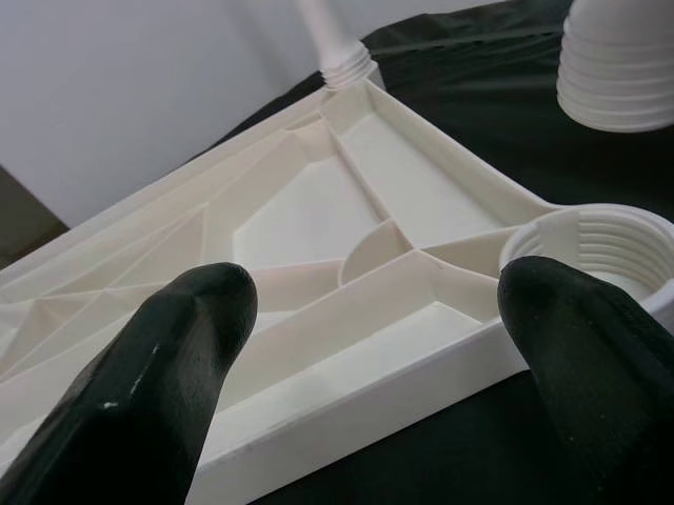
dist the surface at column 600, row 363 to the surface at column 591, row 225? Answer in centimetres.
9.8 centimetres
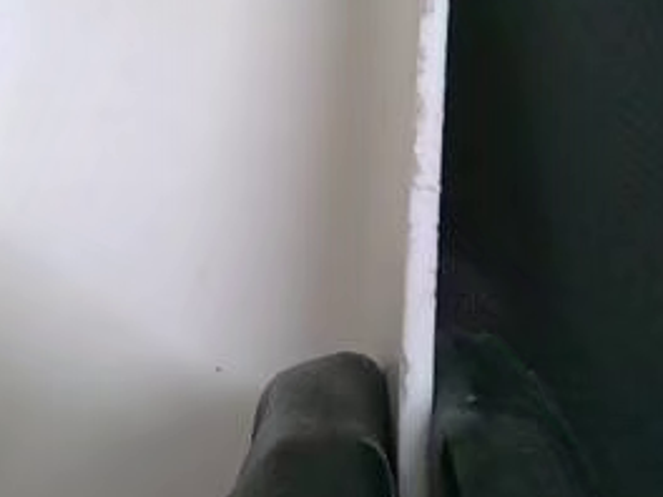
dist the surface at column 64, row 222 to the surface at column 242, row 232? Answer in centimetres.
2.6 centimetres
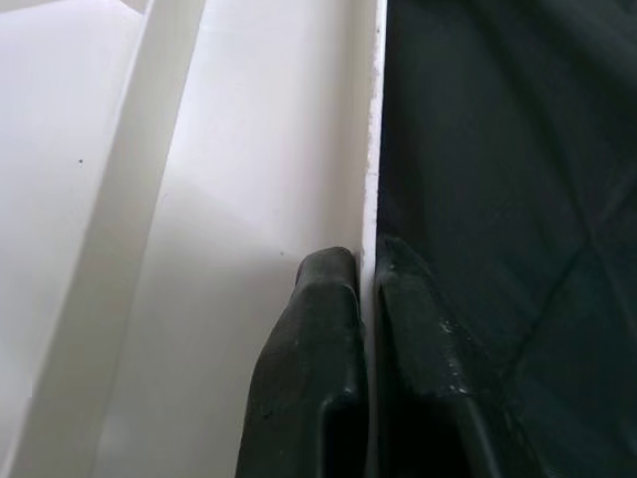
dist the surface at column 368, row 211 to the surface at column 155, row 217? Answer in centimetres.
9.2 centimetres
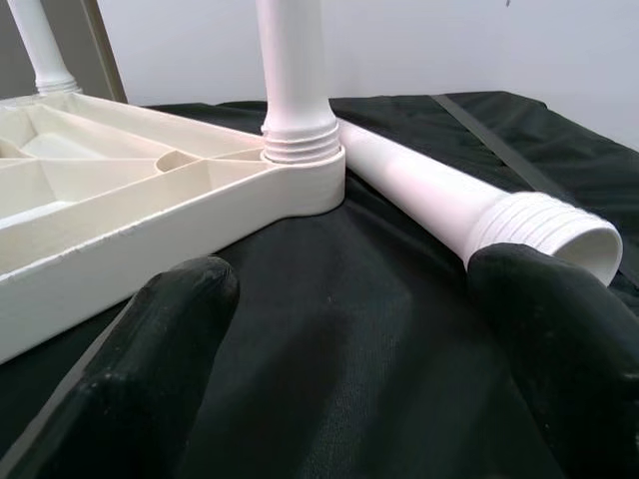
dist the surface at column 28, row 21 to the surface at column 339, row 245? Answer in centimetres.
44.2 centimetres
